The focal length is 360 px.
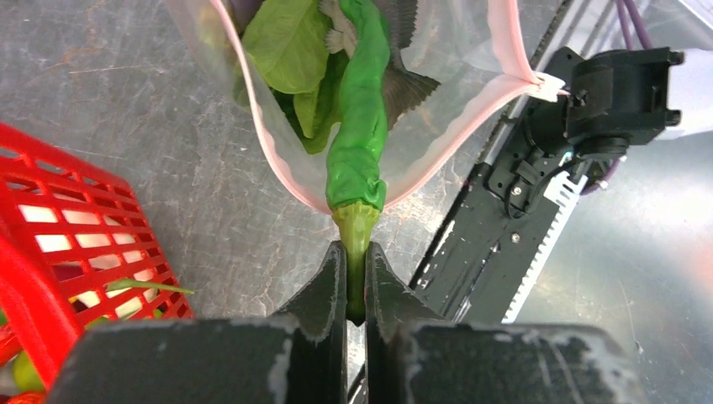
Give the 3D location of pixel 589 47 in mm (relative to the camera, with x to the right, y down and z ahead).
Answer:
(283, -193, 448)

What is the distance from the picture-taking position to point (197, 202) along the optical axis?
361 millimetres

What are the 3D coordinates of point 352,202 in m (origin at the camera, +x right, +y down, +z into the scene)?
(-0.003, 0.000, 0.132)

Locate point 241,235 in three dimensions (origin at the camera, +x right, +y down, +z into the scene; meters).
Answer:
(-0.123, 0.033, 0.369)

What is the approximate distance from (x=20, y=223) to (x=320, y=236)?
0.263 metres

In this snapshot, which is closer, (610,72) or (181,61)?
(610,72)

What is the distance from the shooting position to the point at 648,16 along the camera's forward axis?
1.531ft

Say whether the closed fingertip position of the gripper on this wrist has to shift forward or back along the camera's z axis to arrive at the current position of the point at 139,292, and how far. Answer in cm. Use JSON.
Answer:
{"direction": "forward", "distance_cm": 9.4}

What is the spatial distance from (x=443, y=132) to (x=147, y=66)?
0.322m

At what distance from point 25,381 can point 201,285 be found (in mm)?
138

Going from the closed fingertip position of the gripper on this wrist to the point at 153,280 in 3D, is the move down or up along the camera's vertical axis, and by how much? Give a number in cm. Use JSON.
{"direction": "down", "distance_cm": 4.3}

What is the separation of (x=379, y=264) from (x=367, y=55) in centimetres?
9.9

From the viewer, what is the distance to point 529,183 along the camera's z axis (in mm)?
420

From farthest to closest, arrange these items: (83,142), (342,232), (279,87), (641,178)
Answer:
(641,178) > (83,142) > (279,87) > (342,232)

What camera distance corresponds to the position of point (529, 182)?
41.7cm

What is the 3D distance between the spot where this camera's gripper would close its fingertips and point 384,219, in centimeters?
25.0

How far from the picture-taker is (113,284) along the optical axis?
218 mm

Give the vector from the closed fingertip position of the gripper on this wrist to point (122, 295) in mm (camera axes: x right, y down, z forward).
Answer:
(-143, 38, 69)

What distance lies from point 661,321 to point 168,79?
2.131 ft

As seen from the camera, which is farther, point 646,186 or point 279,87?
point 646,186

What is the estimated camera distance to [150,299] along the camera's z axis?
268mm

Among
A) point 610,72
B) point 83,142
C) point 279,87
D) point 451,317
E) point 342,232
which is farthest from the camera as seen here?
point 451,317

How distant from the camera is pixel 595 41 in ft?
1.473

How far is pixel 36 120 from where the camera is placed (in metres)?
0.334

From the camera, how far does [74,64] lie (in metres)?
0.340

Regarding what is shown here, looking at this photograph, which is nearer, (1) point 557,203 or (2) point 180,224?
(2) point 180,224

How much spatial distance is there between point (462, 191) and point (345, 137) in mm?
303
